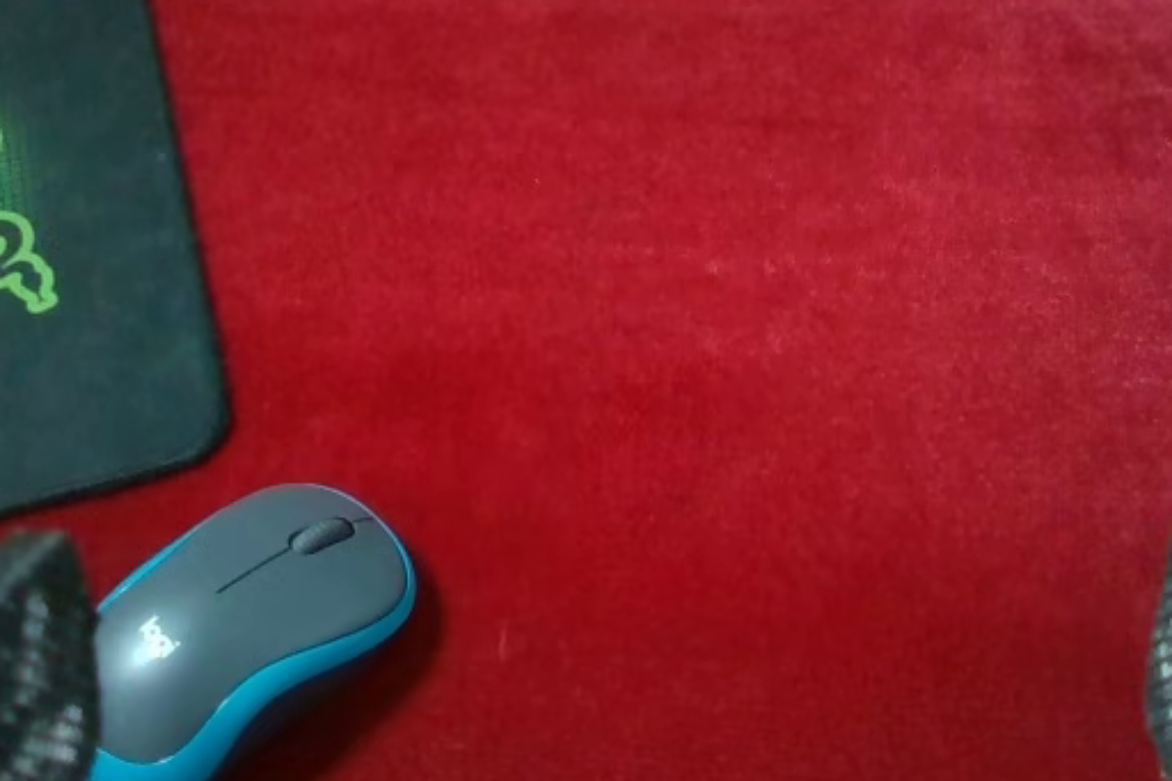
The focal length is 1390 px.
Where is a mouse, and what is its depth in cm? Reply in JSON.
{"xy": [264, 605], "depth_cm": 35.1}
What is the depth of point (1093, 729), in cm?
36.1
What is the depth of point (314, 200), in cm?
48.3
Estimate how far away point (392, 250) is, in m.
0.468
